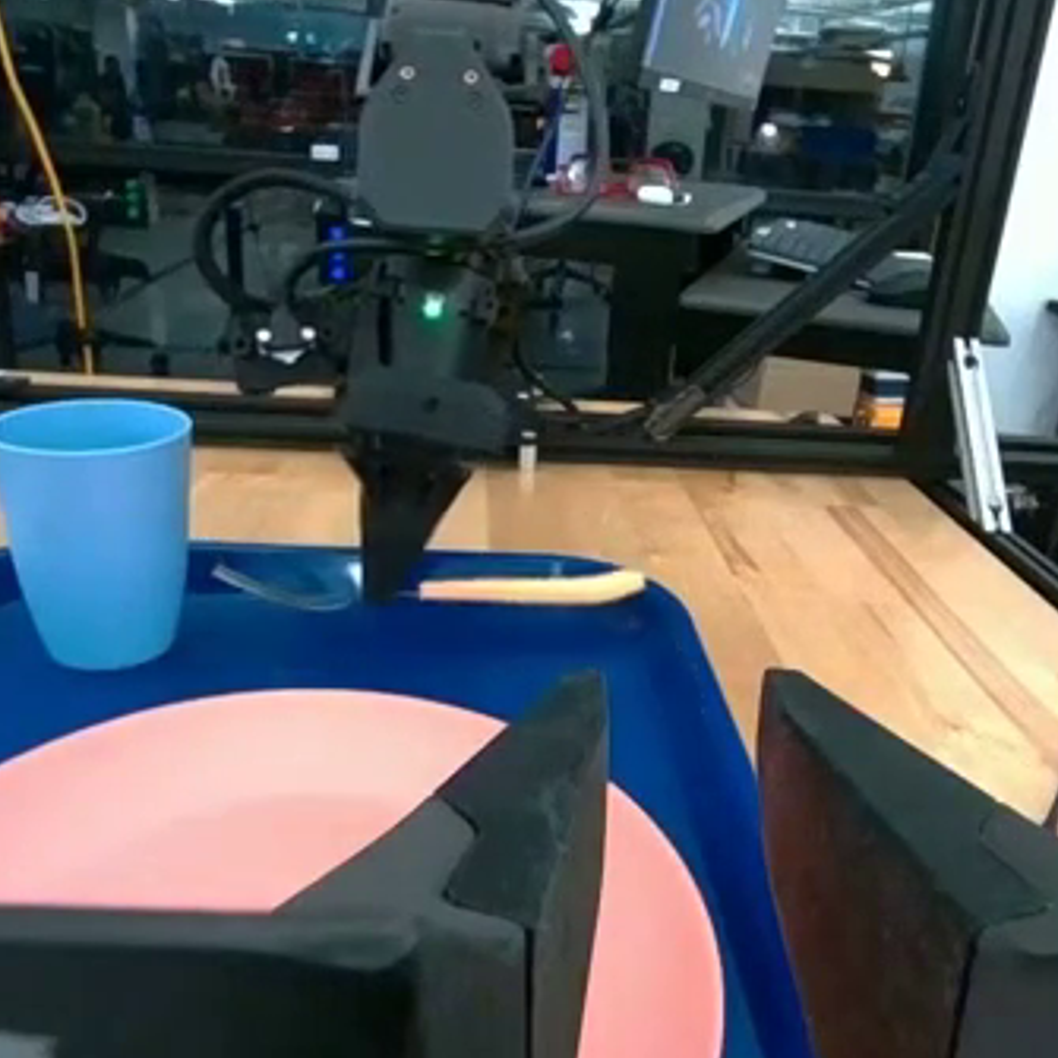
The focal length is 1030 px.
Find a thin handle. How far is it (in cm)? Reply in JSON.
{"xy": [614, 585], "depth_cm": 49.4}
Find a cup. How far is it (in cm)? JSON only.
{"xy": [86, 456], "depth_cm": 39.8}
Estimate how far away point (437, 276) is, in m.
0.394
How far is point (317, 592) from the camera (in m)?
0.523
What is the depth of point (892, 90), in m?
3.655
